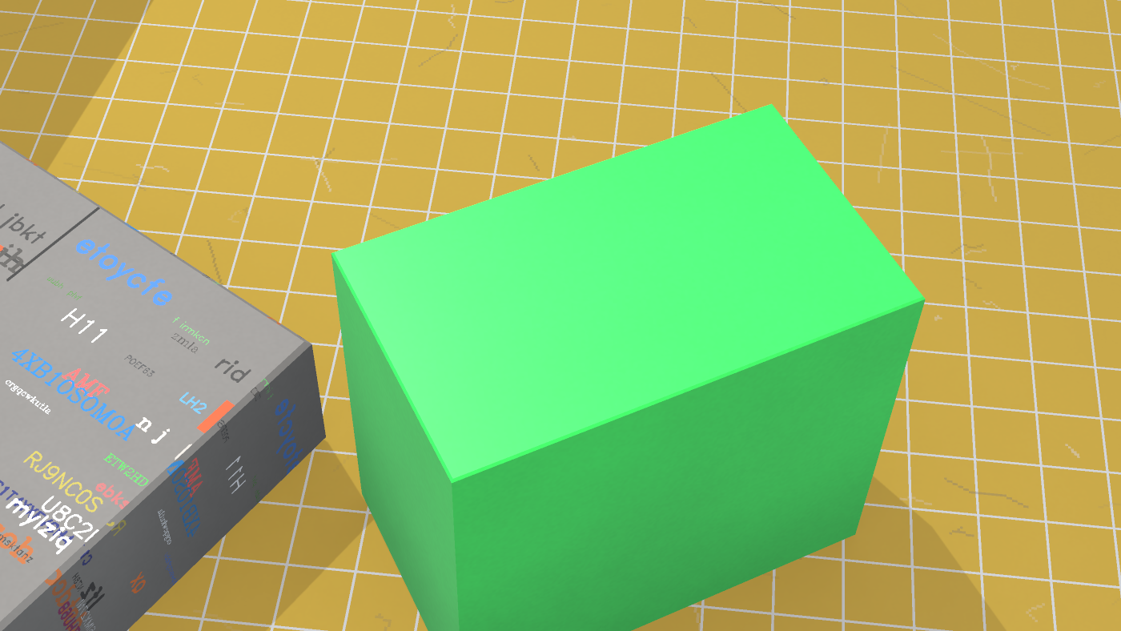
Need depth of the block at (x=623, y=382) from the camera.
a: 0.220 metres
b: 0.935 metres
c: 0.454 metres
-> a: 0.220 metres
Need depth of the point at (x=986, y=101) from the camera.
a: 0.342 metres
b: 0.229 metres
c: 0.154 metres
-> a: 0.342 metres
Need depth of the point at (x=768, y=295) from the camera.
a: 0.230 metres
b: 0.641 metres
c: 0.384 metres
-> a: 0.230 metres
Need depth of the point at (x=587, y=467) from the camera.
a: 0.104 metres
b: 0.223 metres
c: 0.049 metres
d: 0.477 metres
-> b: 0.223 metres
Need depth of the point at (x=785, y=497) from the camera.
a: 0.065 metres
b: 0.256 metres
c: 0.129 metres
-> b: 0.256 metres
